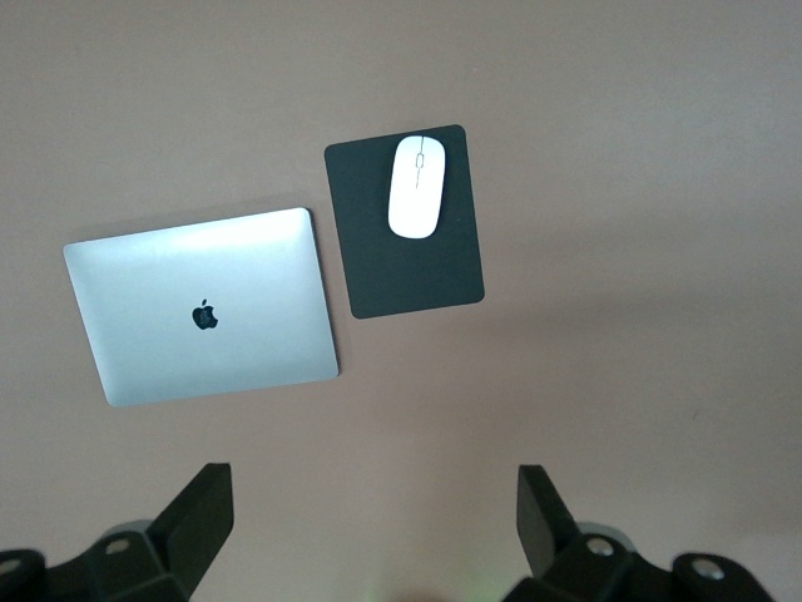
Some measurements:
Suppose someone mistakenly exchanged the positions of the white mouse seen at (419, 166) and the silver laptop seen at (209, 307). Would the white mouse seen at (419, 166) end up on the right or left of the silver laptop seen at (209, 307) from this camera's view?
Left
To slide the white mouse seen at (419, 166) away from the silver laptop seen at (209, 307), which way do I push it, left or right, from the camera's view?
Right
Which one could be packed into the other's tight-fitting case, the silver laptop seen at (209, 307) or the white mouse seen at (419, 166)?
The white mouse
